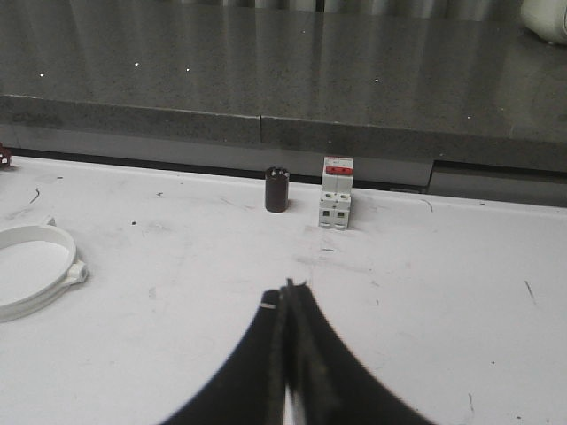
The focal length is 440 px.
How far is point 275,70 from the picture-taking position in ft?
2.317

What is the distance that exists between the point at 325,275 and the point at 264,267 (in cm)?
6.6

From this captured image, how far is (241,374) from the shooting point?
75 millimetres

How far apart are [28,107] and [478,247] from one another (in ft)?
1.982

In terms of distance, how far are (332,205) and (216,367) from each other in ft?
0.732

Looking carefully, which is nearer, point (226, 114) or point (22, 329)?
point (22, 329)

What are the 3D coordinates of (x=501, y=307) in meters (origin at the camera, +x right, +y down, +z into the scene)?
(0.217, 0.103, 0.432)

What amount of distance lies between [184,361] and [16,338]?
0.502ft

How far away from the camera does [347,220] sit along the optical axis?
51.6cm

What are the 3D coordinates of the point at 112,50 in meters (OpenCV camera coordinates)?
(-0.294, -0.267, 0.770)

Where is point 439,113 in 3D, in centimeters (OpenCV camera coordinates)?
(20.9, -11.6, 57.6)

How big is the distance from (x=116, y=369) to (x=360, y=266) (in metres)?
0.259

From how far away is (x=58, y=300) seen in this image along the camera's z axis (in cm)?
42.6

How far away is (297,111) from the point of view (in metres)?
0.574

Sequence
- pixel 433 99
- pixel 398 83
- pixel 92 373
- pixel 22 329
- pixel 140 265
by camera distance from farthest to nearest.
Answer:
pixel 398 83, pixel 433 99, pixel 140 265, pixel 22 329, pixel 92 373

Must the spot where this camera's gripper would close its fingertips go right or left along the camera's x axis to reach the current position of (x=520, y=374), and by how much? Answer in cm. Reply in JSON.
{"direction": "right", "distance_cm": 19.9}

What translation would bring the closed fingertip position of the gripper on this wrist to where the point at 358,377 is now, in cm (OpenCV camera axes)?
(1.0, -0.3, -4.3)

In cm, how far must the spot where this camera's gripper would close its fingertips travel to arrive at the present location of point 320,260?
36.9

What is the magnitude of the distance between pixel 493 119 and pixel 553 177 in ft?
0.349

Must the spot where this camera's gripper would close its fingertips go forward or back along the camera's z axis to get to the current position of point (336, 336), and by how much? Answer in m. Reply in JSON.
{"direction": "back", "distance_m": 0.030}

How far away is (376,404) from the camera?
0.215ft

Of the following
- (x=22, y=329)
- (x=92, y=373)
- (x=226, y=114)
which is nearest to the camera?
(x=92, y=373)

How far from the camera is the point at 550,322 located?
0.419 meters

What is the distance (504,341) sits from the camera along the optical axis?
399mm

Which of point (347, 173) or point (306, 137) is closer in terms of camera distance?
point (347, 173)

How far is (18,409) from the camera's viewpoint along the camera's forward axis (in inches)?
13.18

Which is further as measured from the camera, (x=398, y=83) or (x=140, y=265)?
(x=398, y=83)
